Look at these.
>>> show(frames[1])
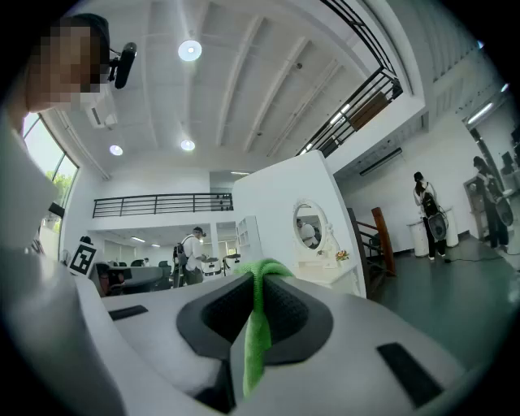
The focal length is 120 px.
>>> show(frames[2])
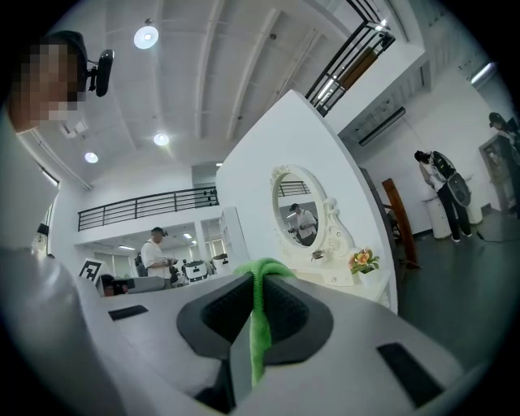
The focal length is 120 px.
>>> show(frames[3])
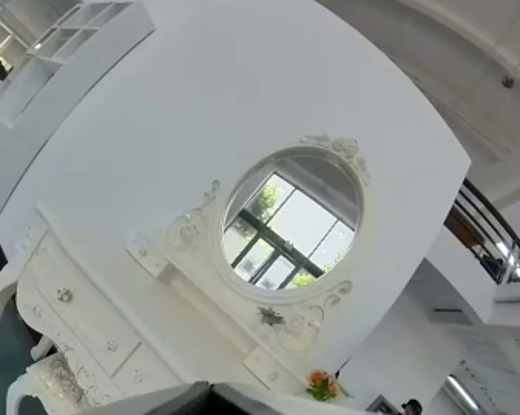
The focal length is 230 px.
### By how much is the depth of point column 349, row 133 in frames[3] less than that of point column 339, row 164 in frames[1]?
149 centimetres

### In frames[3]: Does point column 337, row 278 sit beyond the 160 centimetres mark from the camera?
no

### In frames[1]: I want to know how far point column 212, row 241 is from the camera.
431 centimetres

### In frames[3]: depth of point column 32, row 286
34 centimetres

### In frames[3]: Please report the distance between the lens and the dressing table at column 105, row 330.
33 centimetres

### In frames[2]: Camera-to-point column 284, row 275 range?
10 centimetres

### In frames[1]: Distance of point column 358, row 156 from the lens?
209 centimetres

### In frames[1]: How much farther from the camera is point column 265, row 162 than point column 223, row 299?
689 centimetres

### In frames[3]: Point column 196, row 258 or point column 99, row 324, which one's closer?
point column 99, row 324

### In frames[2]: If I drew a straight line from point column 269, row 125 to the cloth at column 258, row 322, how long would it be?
128 centimetres

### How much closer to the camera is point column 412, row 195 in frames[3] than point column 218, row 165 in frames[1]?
479 centimetres

